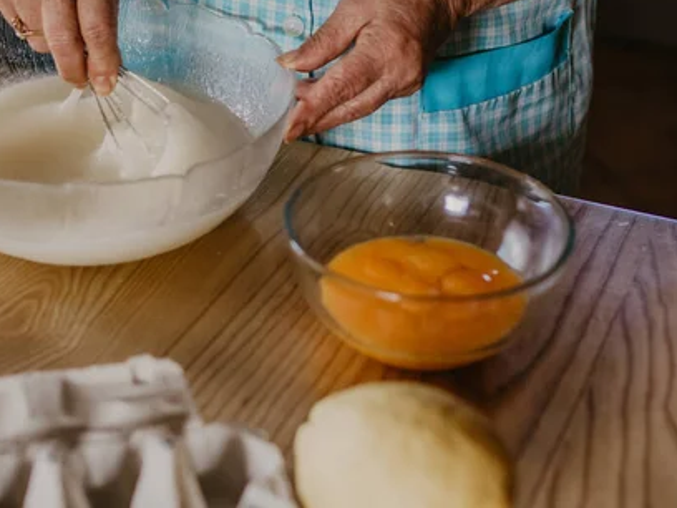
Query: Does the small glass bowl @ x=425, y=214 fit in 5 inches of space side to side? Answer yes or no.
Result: No
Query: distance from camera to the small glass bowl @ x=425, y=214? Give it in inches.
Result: ~44.9 inches
